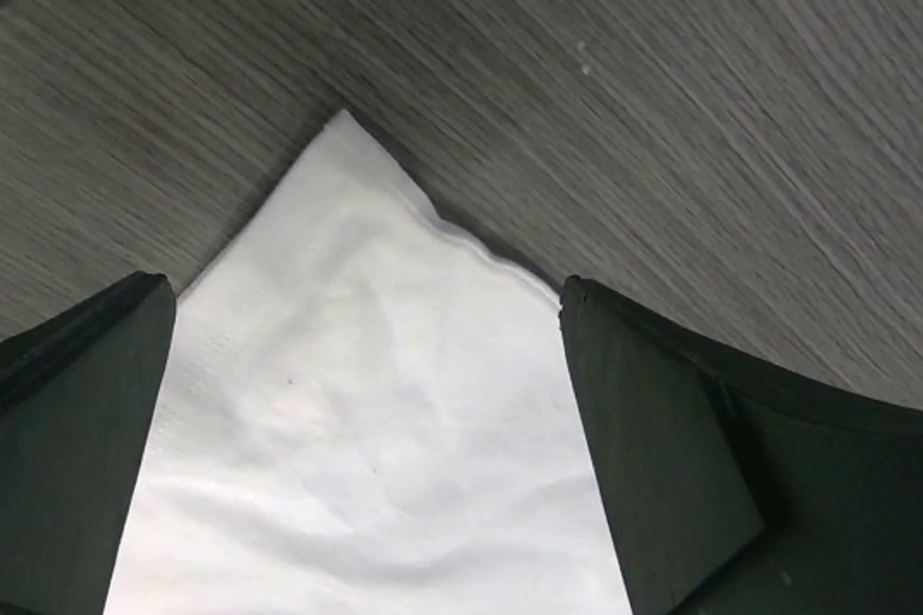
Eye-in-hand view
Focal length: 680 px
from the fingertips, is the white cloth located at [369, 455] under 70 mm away No.
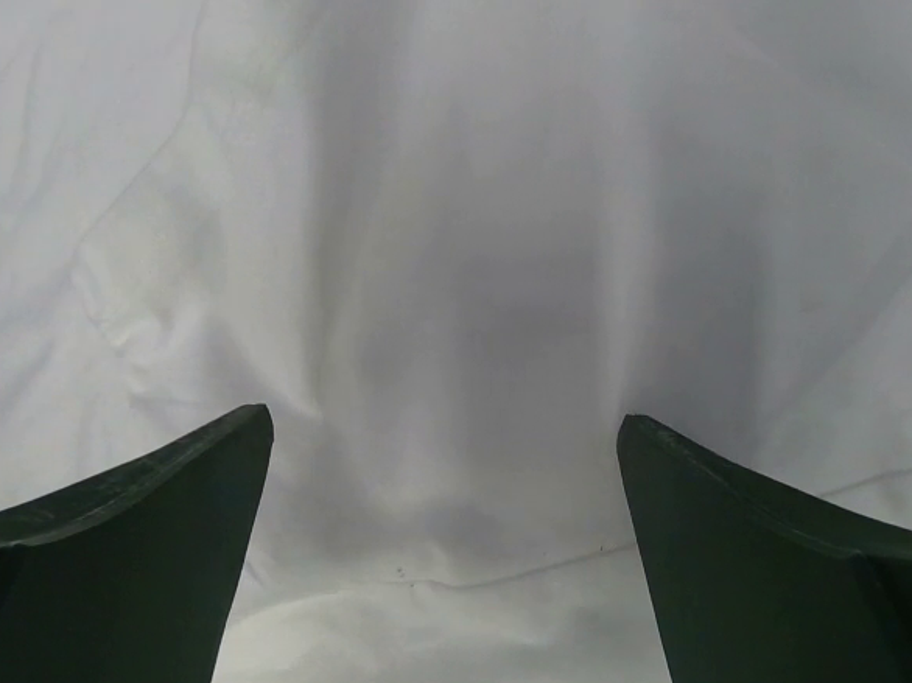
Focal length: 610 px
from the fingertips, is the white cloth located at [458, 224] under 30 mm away No.
